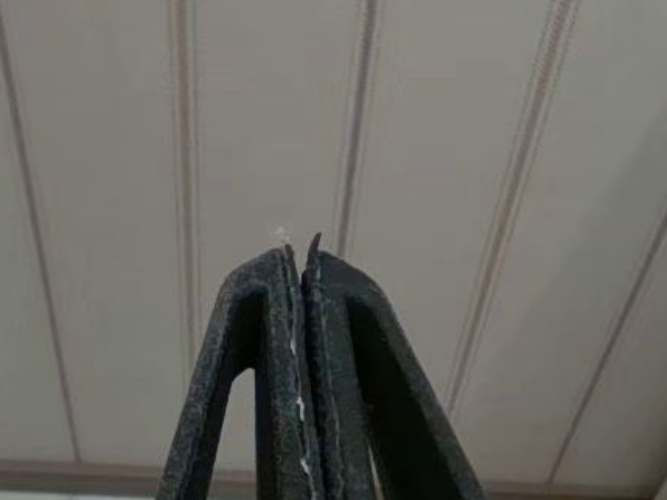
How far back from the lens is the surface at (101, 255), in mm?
Estimated at 735 millimeters.
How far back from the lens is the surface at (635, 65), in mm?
Estimated at 613 millimeters.
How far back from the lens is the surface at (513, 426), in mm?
Estimated at 905 millimeters.
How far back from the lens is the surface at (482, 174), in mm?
Estimated at 672 millimeters.
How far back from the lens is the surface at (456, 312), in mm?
Estimated at 783 millimeters.
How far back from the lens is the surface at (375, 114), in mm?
Estimated at 633 millimeters.
